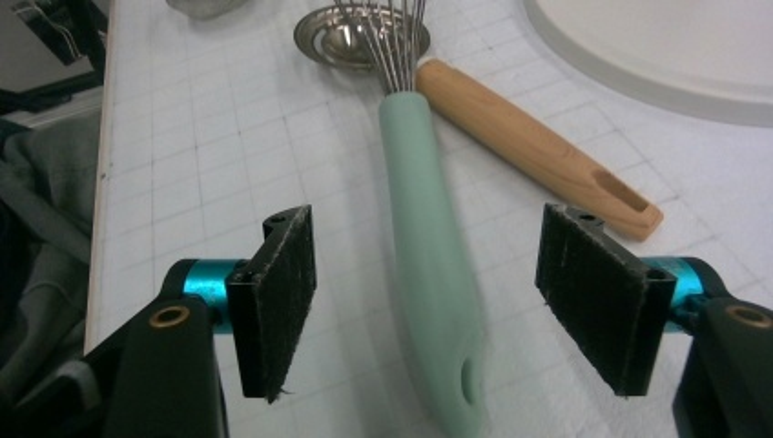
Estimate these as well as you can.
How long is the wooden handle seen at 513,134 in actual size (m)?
0.116 metres
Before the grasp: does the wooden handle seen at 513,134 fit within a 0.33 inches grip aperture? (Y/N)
N
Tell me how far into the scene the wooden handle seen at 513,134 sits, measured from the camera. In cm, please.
16.2 centimetres
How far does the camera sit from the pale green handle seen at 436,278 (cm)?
12.9 centimetres
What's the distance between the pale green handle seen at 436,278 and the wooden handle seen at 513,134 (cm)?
7.2 centimetres
